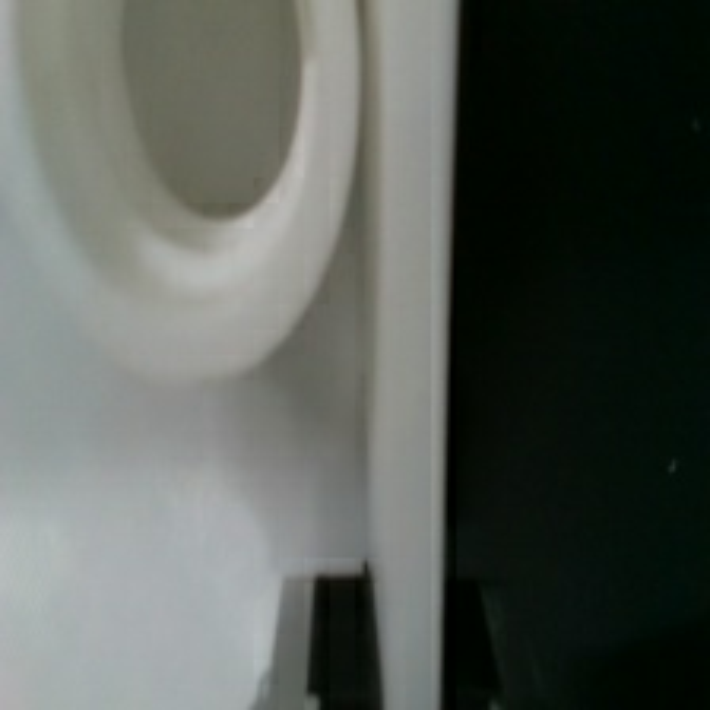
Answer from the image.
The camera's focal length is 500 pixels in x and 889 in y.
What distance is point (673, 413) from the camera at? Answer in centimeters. Point (673, 413) sits about 9.8 centimeters away.
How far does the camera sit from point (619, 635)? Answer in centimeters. 10.7 centimeters.
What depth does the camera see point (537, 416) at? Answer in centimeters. Depth: 9.5 centimeters.
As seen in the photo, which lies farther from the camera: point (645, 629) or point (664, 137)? It's point (645, 629).
